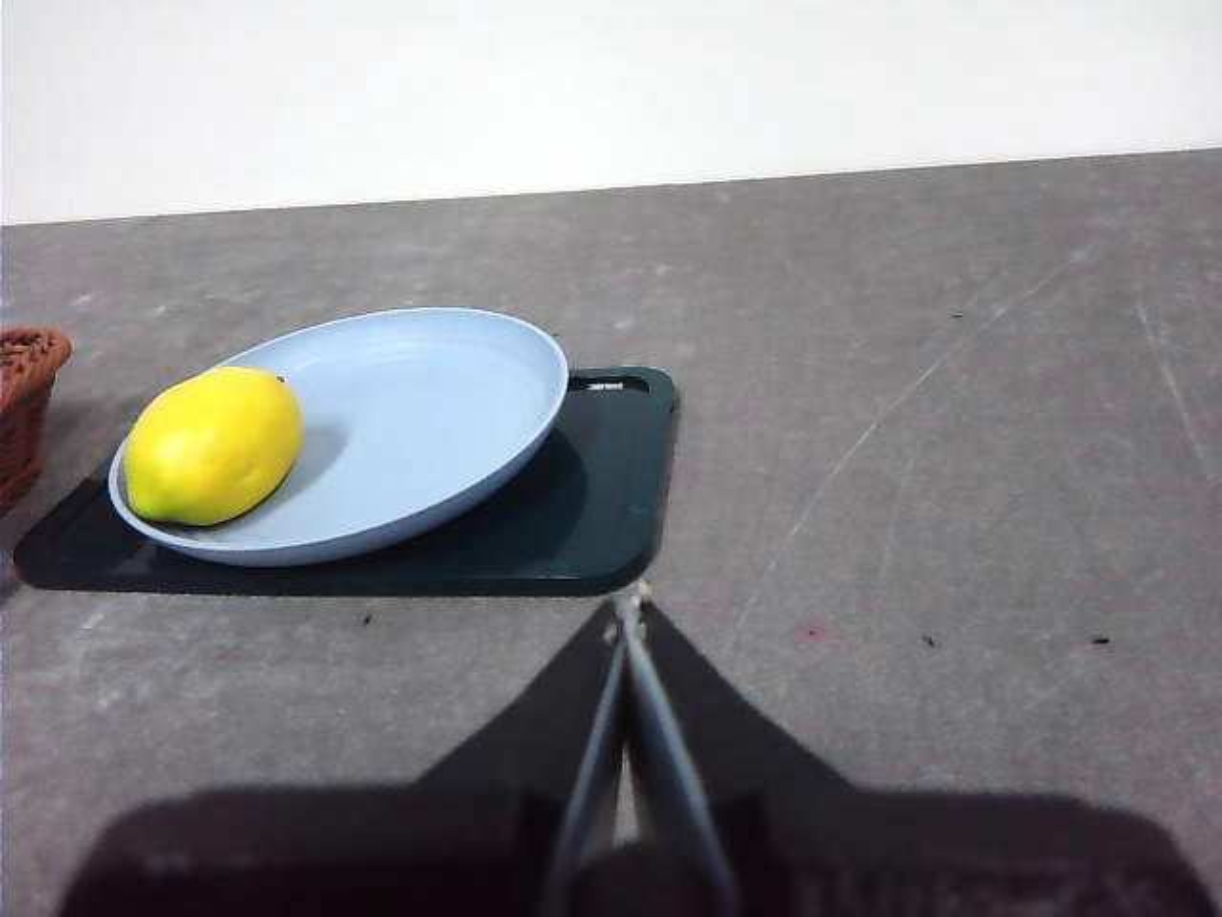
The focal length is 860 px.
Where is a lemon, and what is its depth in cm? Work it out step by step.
Pixel: (214, 444)
Edges: (211, 371), (211, 522)
Apparent span = 522 - 371 = 151 px
True span ≈ 6.4 cm
Distance = focal length * true span / apparent span = 860 * 6.4 / 151 = 36.5 cm
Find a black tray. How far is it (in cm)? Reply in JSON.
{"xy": [569, 526], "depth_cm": 34.3}
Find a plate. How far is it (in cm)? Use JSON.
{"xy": [426, 402], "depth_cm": 42.8}
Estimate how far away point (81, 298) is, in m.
0.63
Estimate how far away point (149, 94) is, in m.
0.75
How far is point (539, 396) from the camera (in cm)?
39.9
